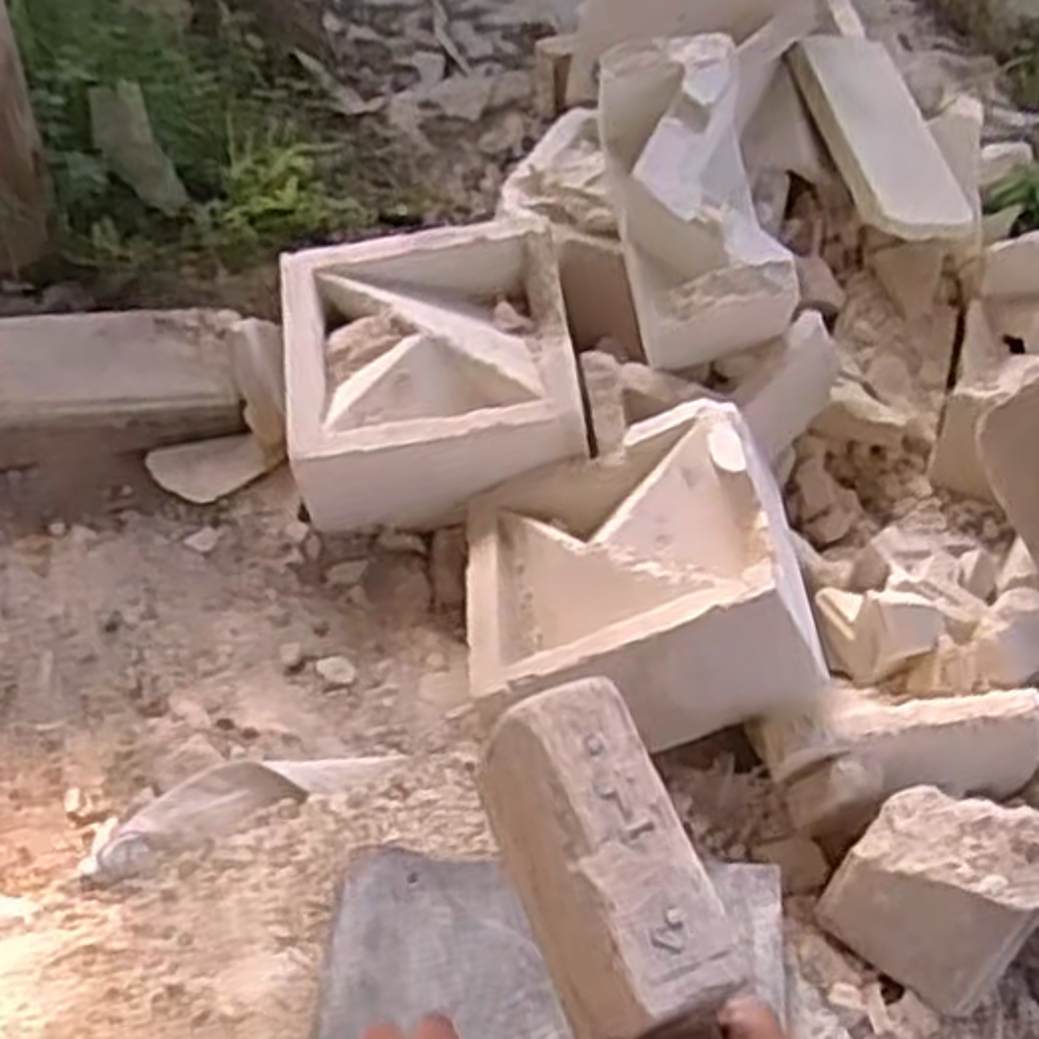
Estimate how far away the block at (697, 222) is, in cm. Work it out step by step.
Edges: (661, 39), (732, 355)
Actual size ~ 23.1 cm
Size in pixels = sqrt((732 - 661)**2 + (355 - 39)**2) = 324 px
Focal length ~ 1330 px
Depth = focal length * actual size / size in pixels = 1330 * 23.1 / 324 = 94.8 cm
